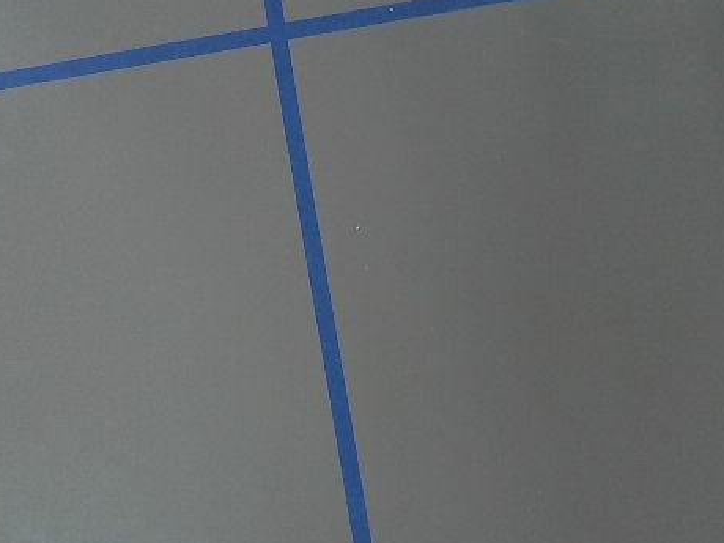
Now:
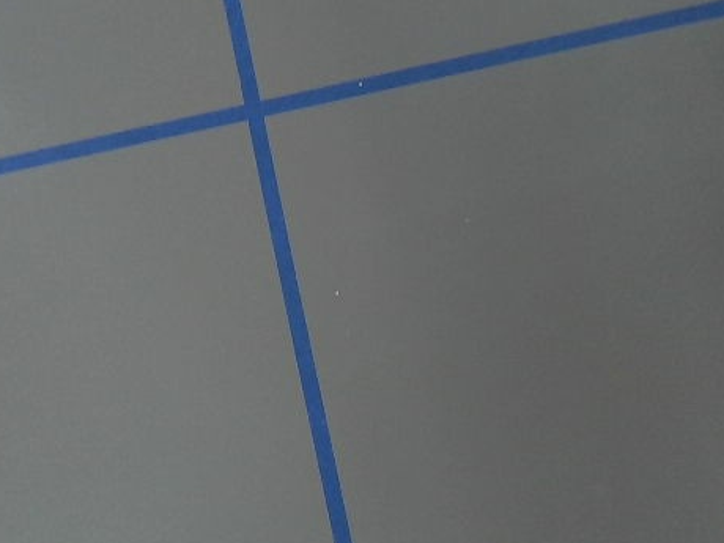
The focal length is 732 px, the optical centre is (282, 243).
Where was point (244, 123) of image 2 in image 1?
[267, 45]
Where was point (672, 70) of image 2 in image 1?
[716, 8]
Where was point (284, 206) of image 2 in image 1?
[305, 135]
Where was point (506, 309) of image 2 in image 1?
[531, 250]
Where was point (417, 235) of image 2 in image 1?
[443, 170]
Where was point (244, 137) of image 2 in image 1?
[267, 60]
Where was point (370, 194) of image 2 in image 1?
[396, 125]
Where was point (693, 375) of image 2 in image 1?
[719, 325]
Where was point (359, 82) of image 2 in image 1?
[390, 7]
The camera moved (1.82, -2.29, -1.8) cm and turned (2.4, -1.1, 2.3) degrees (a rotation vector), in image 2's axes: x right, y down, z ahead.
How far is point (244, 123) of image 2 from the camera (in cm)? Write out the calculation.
Same point in image 1: (267, 45)
Lens distortion: small
Corrected for the turn = (267, 45) rotated by (-2.4, 1.1, -2.3) degrees = (274, 78)
Disparity in y = 78 - 123 = -45 px
Pixels from centre = 78 - 243 = -165 px
Depth = (focal length × move down - pixels from centre × move ahead) / disparity = (732 × (-2.29) - (-165) × (-1.8)) / (-45) = (-1676.28 - 297) / (-45) = -1973.28 / (-45) = 43.9 cm
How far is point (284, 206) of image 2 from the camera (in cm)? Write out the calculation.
Same point in image 1: (305, 135)
Lens distortion: small
Corrected for the turn = (305, 135) rotated by (-2.4, 1.1, -2.3) degrees = (315, 165)
Disparity in y = 165 - 206 = -41 px
Pixels from centre = 165 - 243 = -78 px
Depth = (focal length × move down - pixels from centre × move ahead) / disparity = (732 × (-2.29) - (-78) × (-1.8)) / (-41) = (-1676.28 - 140.4) / (-41) = -1816.68 / (-41) = 44.3 cm
